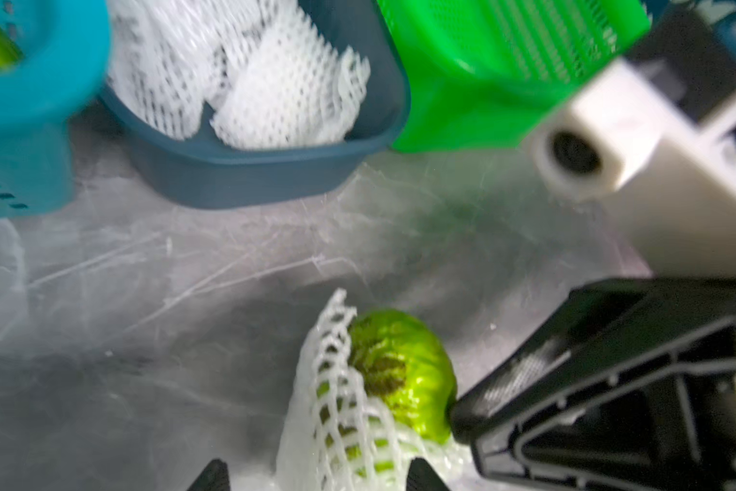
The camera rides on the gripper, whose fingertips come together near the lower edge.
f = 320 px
What's the remaining forward stroke to the dark blue-grey plastic tub at pixel column 205, row 175? Roughly is fine.
Answer: 9 cm
What's the remaining forward stroke to the bumpy bright green custard apple at pixel column 398, row 356? Roughly is fine.
Answer: 5 cm
Would a move to the left bring the gripper in line with the bumpy bright green custard apple at pixel column 398, row 356? Answer yes or no.
Answer: no
Estimate the sideways and vertical offset of the dark blue-grey plastic tub at pixel column 205, row 175 from the gripper's line of sight. Roughly is fine.
Answer: left by 5 cm, up by 7 cm
